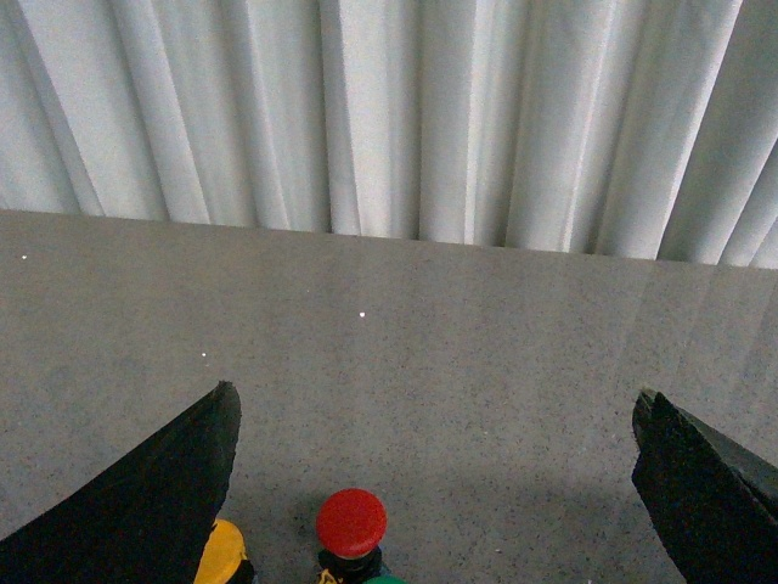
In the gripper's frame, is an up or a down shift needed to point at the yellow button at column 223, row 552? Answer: down
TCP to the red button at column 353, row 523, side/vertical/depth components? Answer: left: 2.8 cm / down: 16.4 cm / forward: 8.6 cm
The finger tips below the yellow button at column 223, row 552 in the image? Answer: no
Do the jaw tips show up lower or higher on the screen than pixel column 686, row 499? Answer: higher
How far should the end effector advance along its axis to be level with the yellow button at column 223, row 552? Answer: roughly 7.0 cm
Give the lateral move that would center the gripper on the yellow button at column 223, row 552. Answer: left: 9.3 cm
